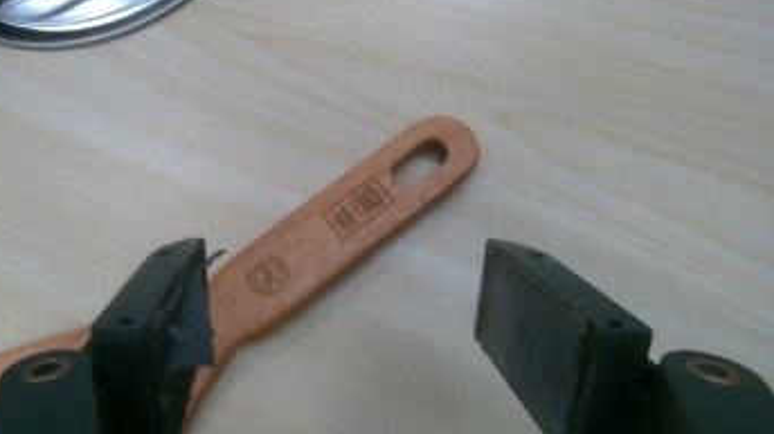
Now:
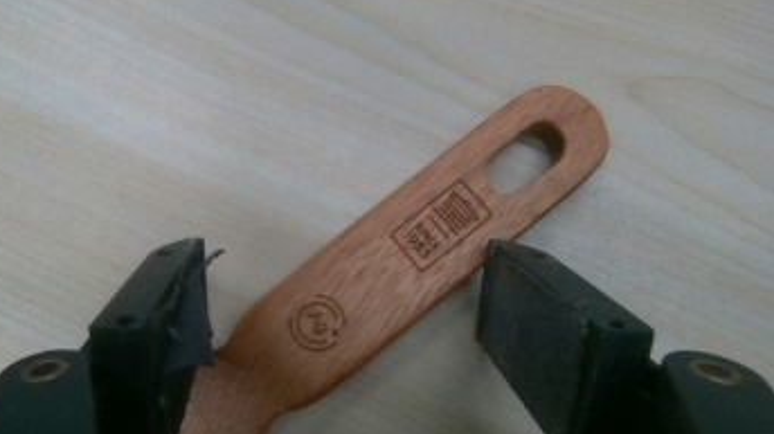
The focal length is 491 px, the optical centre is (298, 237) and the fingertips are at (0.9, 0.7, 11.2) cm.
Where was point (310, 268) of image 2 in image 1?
[264, 239]
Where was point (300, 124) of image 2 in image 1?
[263, 145]
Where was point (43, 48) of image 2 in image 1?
[86, 96]
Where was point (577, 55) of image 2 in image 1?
[462, 96]
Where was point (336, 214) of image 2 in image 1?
[284, 204]
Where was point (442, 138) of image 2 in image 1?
[362, 152]
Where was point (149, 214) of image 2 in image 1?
[154, 208]
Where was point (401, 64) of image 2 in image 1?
[336, 104]
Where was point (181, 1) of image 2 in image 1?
[184, 64]
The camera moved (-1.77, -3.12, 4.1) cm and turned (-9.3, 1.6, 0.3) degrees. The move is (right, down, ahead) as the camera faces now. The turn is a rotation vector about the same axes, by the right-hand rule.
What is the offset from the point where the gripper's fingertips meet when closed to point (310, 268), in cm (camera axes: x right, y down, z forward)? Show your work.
In image 1: (264, 239)
Lens distortion: small
Corrected for the turn = (264, 239) rotated by (9.3, -1.6, -0.3) degrees = (249, 159)
Disparity in y = 159 - 268 = -109 px
Pixels from centre = 159 - 237 = -78 px
Depth = (focal length × move down - pixels from centre × move ahead) / disparity = (491 × (-3.12) - (-78) × 4.1) / (-109) = (-1531.92 - (-319.8)) / (-109) = -1212.12 / (-109) = 11.1 cm
Right of the camera = (x - centre x) × depth / focal length = (310 - 298) × 11.1 / 491 = 0.3 cm
Down from the camera = (y - centre y) × depth / focal length = (268 - 237) × 11.1 / 491 = 0.7 cm
Offset = (right, down, depth) - fingertips = (0.3, 0.7, 11.1) - (0.9, 0.7, 11.2) = (-0.6, 0.0, -0.1) cm
Would the fingertips close on that exact spot? yes
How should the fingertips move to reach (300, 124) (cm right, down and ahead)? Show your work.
In image 1: (263, 145)
Lens distortion: small
Corrected for the turn = (263, 145) rotated by (9.3, -1.6, -0.3) degrees = (247, 59)
Disparity in y = 59 - 124 = -65 px
Pixels from centre = 59 - 237 = -178 px
Depth = (focal length × move down - pixels from centre × move ahead) / disparity = (491 × (-3.12) - (-178) × 4.1) / (-65) = (-1531.92 - (-729.8)) / (-65) = -802.12 / (-65) = 12.3 cm
Right of the camera = (x - centre x) × depth / focal length = (300 - 298) × 12.3 / 491 = 0.1 cm
Down from the camera = (y - centre y) × depth / focal length = (124 - 237) × 12.3 / 491 = -2.8 cm
Offset = (right, down, depth) - fingertips = (0.1, -2.8, 12.3) - (0.9, 0.7, 11.2) = (-0.8, -3.5, 1.1) cm
Would the fingertips close on that exact spot? no
